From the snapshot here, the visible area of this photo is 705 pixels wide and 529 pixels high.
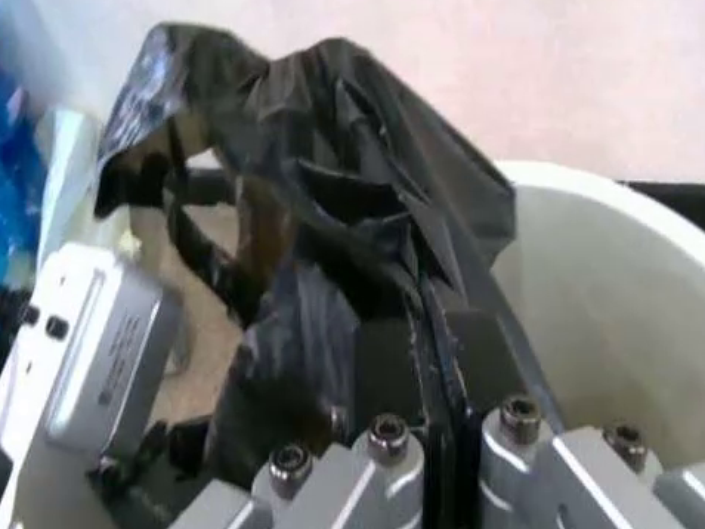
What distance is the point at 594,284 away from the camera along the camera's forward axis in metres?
0.277

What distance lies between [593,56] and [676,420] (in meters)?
0.269

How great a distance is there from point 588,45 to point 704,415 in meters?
0.275

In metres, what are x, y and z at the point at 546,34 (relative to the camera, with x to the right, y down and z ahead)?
(0.173, -0.154, 0.434)

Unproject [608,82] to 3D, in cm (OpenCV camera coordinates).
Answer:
(23.7, -12.6, 44.6)

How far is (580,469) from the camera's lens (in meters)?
0.072

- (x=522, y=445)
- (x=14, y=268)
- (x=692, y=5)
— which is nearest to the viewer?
(x=522, y=445)

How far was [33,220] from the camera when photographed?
0.596 metres

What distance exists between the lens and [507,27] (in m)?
0.440

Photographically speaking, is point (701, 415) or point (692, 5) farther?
point (692, 5)

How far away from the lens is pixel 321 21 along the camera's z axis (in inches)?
19.17

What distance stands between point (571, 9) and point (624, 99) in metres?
0.090

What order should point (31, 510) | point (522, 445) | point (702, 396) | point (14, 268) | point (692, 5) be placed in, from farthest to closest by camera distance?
point (14, 268) → point (692, 5) → point (702, 396) → point (31, 510) → point (522, 445)

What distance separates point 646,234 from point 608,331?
0.060 m

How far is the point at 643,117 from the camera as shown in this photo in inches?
18.00

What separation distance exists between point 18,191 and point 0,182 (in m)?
0.023

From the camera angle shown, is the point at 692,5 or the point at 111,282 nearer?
the point at 111,282

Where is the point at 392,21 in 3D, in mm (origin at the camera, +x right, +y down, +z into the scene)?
(38, -173, 467)

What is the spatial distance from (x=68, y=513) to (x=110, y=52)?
0.560 m

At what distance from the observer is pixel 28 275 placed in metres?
0.579

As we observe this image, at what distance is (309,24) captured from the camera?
0.492m

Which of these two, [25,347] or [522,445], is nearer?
[522,445]

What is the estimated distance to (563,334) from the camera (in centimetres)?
30.6
